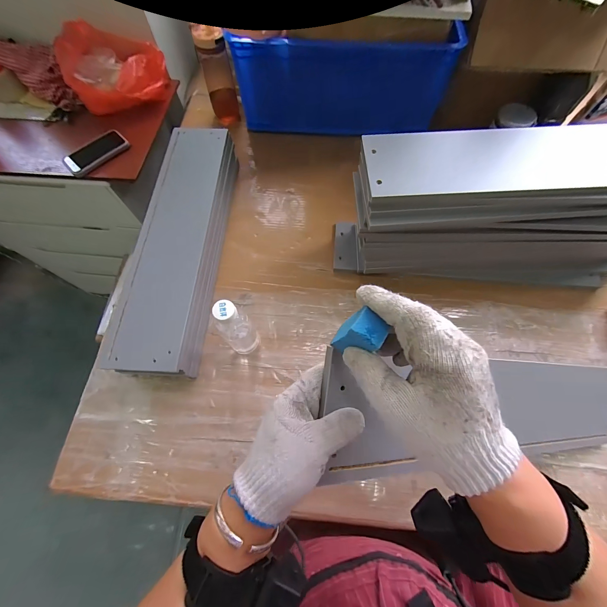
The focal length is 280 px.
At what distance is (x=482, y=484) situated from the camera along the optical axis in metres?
0.169

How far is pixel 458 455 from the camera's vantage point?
0.168m

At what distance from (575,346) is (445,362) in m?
0.607

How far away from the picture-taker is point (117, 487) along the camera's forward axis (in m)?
0.460

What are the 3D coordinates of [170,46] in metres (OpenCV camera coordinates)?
(-0.382, -0.738, 0.791)

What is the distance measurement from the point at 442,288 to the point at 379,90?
0.524 meters

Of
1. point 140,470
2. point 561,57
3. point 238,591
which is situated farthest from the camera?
point 561,57

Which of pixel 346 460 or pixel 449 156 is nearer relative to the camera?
pixel 346 460

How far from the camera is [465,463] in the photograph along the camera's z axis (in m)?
0.168

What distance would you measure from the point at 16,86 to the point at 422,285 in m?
1.253

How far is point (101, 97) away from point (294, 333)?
81.2cm

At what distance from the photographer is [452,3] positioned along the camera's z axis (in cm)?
54.4

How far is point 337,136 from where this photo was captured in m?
0.809

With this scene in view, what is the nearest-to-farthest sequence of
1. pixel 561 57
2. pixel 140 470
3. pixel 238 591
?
pixel 238 591, pixel 140 470, pixel 561 57

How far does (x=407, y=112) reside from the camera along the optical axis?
734mm

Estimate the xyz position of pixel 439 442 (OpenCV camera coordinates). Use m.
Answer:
(0.084, 0.085, 0.169)

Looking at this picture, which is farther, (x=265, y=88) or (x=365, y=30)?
(x=265, y=88)

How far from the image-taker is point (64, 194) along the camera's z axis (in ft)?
3.755

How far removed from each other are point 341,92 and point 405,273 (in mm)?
504

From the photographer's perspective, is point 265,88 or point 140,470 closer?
point 140,470

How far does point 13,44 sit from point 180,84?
17.87 inches

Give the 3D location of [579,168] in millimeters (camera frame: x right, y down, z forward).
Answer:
(555, -272, 555)

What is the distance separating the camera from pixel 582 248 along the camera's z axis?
576 millimetres
